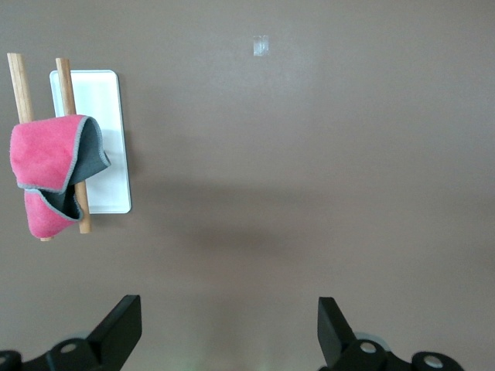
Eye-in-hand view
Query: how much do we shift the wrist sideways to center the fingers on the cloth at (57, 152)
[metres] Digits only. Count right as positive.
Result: -0.237
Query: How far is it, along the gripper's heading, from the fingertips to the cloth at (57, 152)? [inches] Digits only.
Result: 8.9
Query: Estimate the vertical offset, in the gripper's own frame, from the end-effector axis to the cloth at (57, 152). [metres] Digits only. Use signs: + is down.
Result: -0.089
